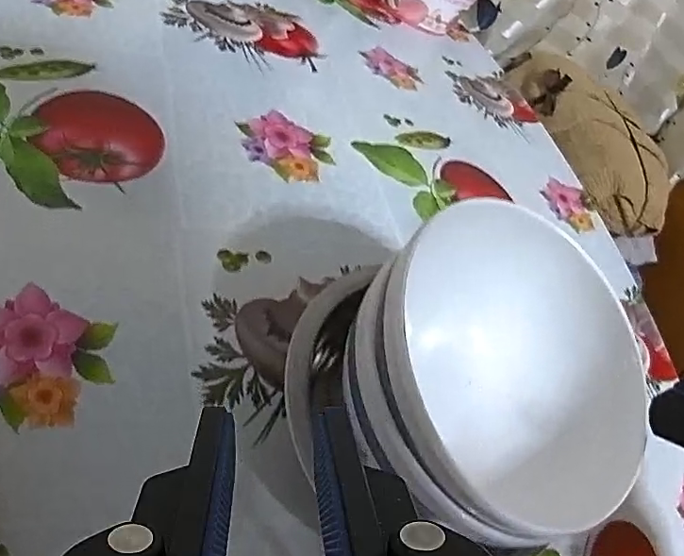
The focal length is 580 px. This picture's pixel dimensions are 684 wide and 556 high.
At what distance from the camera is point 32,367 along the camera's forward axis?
0.179 m

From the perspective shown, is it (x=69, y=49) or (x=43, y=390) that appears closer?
(x=43, y=390)

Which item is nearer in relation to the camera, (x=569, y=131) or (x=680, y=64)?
(x=569, y=131)

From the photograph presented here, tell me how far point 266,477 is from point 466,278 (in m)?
0.099

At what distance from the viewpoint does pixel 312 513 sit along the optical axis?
0.200 meters

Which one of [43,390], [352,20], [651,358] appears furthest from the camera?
[352,20]

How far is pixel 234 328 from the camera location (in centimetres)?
22.9

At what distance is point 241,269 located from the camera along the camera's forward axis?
248mm

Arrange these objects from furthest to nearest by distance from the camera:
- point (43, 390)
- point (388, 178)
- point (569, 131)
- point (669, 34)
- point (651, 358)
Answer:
point (669, 34), point (569, 131), point (651, 358), point (388, 178), point (43, 390)

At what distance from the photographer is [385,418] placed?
14.8 cm

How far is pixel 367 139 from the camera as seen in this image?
1.168 feet

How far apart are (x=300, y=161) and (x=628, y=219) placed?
21.83 inches

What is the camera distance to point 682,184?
0.964 meters

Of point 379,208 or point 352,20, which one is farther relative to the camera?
point 352,20

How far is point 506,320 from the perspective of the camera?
20.2cm

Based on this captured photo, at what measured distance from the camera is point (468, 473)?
0.455ft

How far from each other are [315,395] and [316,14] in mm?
360

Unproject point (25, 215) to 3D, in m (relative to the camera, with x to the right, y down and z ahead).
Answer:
(-0.128, -0.026, 0.211)

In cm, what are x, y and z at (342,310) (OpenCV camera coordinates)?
(0.0, 1.1, 20.7)

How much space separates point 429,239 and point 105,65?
0.219 m

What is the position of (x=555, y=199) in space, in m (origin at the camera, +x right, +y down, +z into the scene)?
(0.169, -0.061, 0.435)

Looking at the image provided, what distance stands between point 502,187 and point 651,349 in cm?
16.1

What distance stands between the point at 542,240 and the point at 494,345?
41mm
